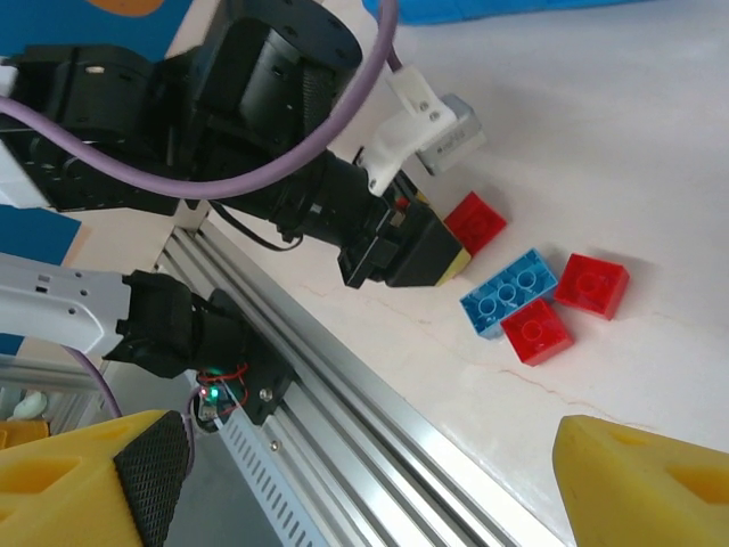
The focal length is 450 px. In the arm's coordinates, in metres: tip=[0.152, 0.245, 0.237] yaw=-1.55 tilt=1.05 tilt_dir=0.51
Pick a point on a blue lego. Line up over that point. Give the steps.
Blue lego: pixel (527, 279)
Going straight down, the gripper lands at: (614, 455)
Gap right in the image ~ -0.029 m
Gap up in the image ~ 0.111 m
Image right, in the arm's axes = (cos(yaw), sin(yaw)) = (cos(-1.55), sin(-1.55)) = (0.021, -1.000)
Image up, in the arm's axes = (-sin(yaw), cos(yaw)) = (1.000, 0.021)
Move = gap right * image right + gap up * image up = -0.029 * (0.021, -1.000) + 0.111 * (1.000, 0.021) = (0.110, 0.031) m
Goal = tip + move = (0.152, 0.245) + (0.110, 0.031) = (0.262, 0.276) m
Distance to move = sqrt(0.110**2 + 0.031**2) = 0.114 m
Lined up before the move (within 0.02 m)? 0.114 >= 0.02, so no
